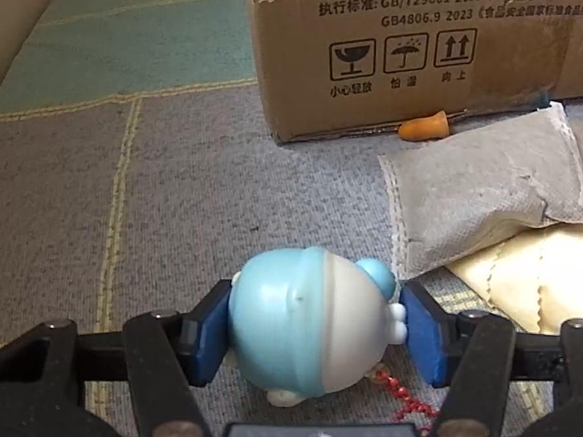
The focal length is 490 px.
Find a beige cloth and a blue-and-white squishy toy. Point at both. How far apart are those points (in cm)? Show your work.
Beige cloth: at (544, 278), depth: about 15.4 cm
Blue-and-white squishy toy: at (312, 319), depth: about 11.8 cm
Gap in the image plane: about 8.0 cm
Depth gap = 15.4 - 11.8 = 3.6 cm
Straight-line distance = sqrt(gap in the image plane^2 + depth gap^2) = sqrt(8.0^2 + 3.6^2) = 8.8 cm
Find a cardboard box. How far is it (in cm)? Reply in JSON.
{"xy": [396, 1], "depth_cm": 18.6}
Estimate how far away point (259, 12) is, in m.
0.179
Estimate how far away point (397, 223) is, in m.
0.185
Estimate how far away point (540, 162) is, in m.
0.170
